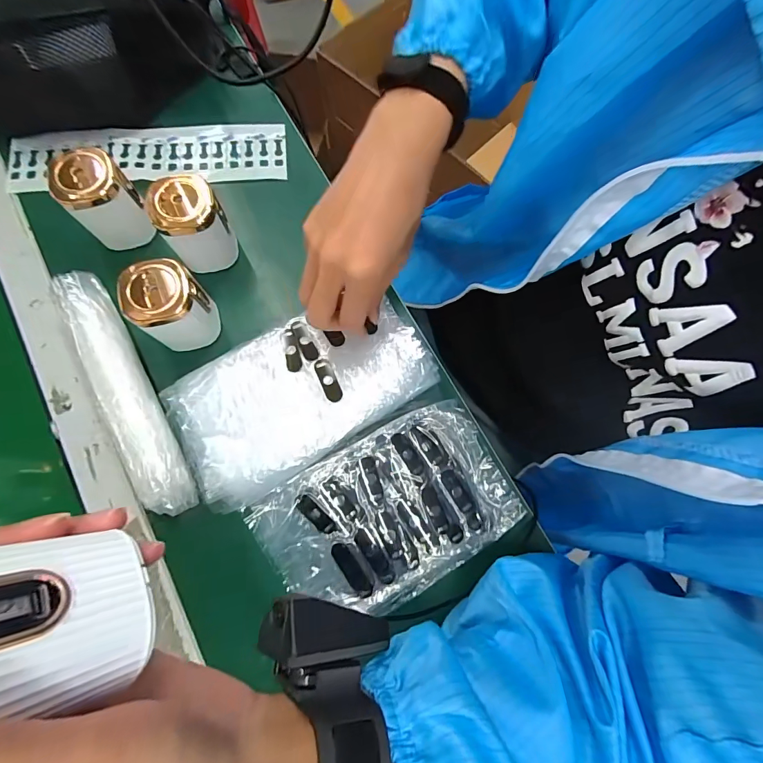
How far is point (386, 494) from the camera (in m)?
0.32
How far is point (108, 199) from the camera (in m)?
0.33
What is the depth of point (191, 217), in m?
0.33
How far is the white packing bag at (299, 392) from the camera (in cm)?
34.2
